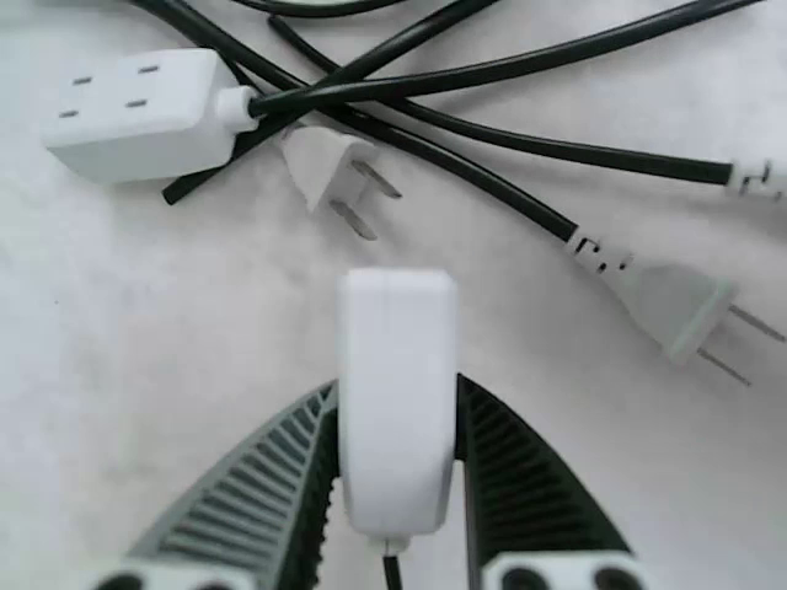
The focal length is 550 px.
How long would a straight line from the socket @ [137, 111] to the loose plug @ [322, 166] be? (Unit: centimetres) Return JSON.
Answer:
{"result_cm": 5.0}
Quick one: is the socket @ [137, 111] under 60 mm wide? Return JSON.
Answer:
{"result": true}
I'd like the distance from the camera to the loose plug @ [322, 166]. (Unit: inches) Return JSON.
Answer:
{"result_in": 6.1}
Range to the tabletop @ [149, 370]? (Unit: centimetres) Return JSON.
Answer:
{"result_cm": 18.1}
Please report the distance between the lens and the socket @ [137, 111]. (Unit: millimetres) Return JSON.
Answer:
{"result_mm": 148}
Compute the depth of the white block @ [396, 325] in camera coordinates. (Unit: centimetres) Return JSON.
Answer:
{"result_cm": 10.2}
